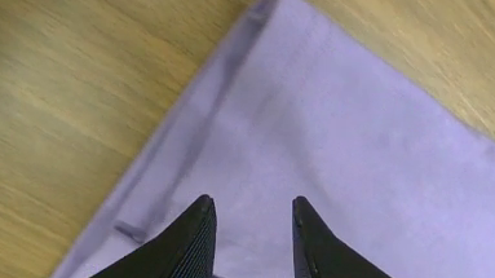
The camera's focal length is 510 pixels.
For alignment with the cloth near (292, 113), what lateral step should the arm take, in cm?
right by 1.4 cm
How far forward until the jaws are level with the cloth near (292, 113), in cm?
roughly 4.7 cm
